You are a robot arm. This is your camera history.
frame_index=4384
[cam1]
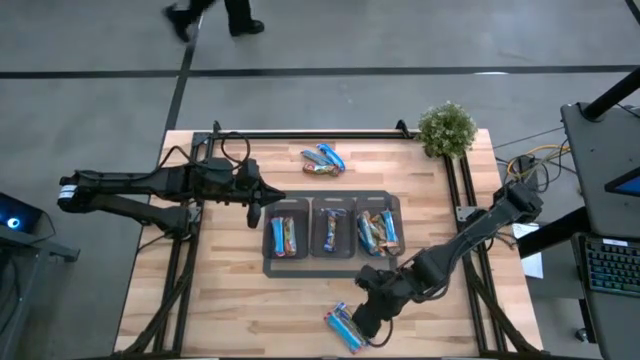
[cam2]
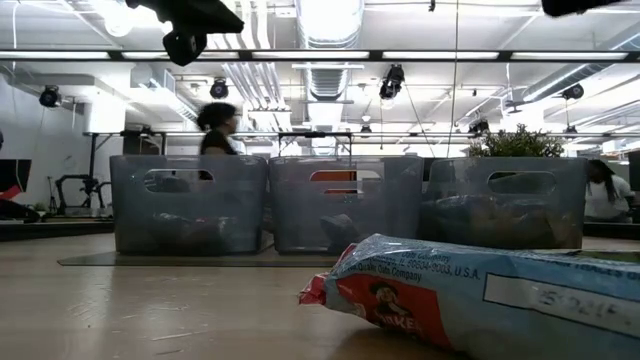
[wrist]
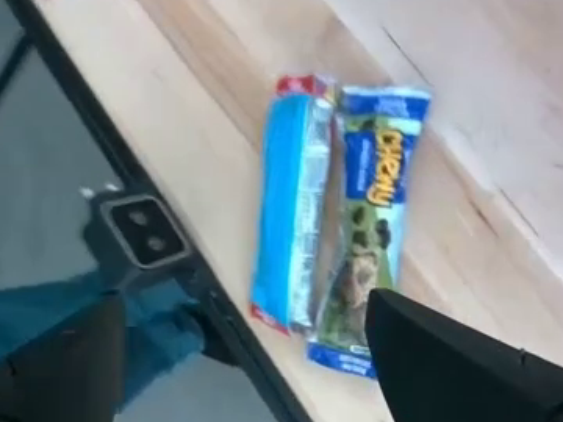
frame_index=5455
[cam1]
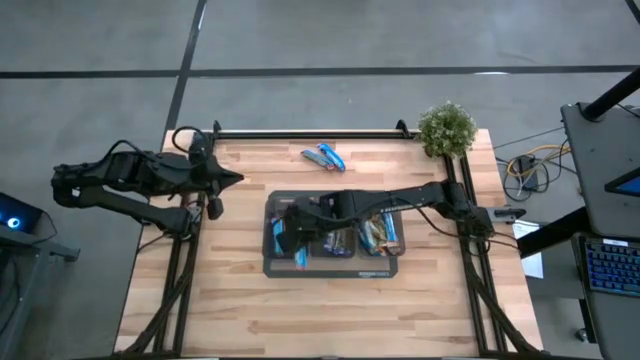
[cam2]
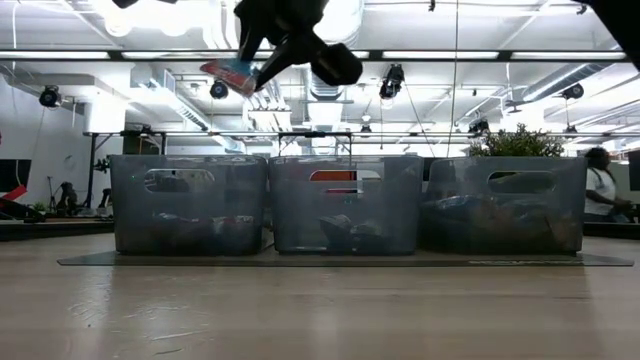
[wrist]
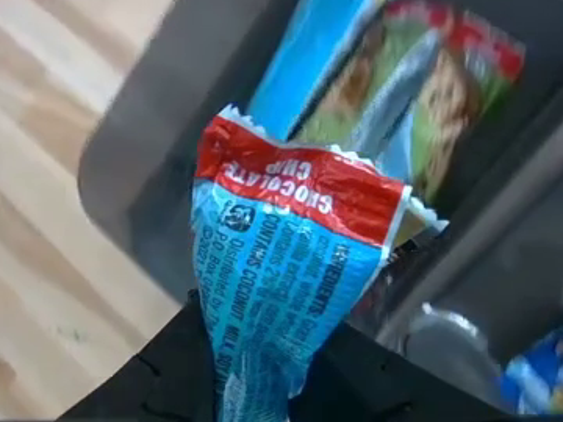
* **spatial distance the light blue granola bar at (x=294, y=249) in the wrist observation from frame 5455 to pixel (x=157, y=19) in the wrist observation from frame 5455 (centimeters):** 25.3
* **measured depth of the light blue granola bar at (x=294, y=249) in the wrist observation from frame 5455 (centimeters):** 7.4
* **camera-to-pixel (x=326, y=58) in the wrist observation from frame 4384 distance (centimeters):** 25.5
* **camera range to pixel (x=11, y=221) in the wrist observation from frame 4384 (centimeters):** 162.6
